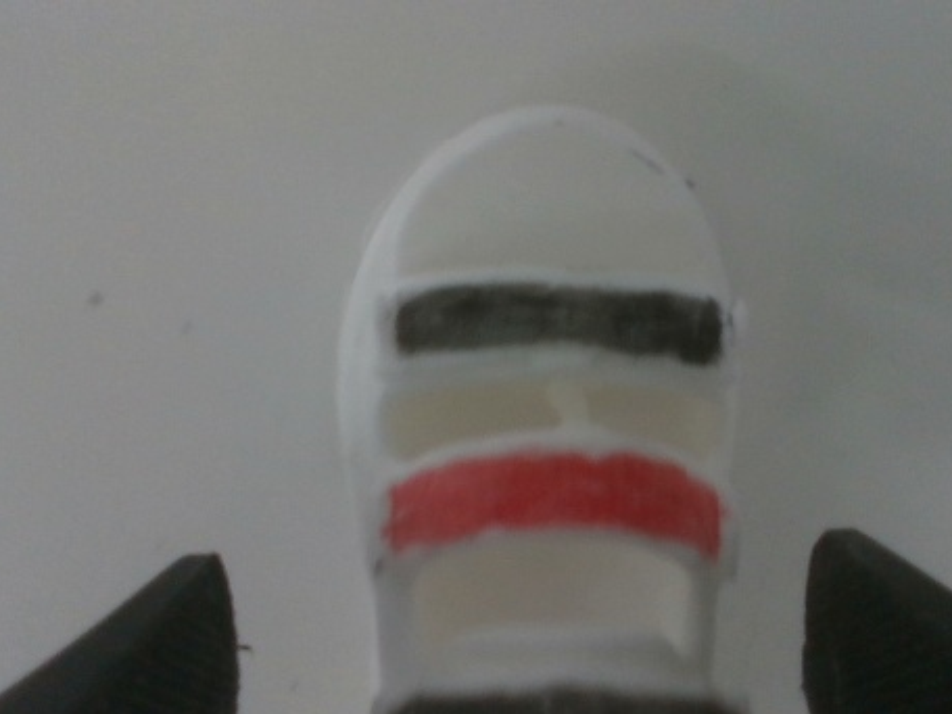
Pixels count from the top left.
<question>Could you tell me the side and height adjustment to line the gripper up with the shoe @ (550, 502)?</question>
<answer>Right 0.1cm and up 2.0cm</answer>
